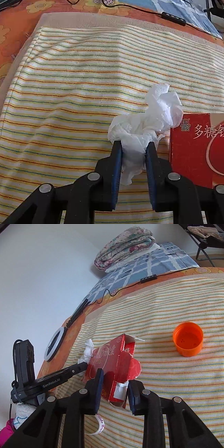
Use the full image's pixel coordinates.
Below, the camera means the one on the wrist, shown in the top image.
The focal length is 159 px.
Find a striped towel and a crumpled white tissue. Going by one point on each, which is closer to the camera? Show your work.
Striped towel: at (80, 87), depth ~ 16.0 cm
Crumpled white tissue: at (150, 119), depth ~ 12.0 cm
Comparison: 12.0 < 16.0
Answer: crumpled white tissue
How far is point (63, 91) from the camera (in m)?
0.15
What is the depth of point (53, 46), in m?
0.18
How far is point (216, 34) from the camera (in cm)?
45.7
